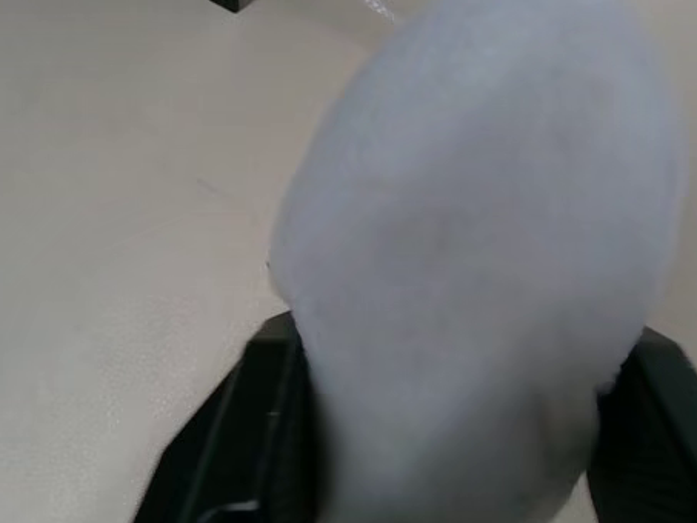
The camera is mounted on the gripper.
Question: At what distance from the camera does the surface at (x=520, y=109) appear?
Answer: 63mm

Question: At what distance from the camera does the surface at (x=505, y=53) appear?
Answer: 65mm

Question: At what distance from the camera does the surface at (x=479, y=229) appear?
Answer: 62mm

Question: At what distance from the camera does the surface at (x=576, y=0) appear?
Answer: 70mm

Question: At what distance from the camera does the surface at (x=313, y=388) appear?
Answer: 72mm

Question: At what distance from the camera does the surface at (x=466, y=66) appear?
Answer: 65mm

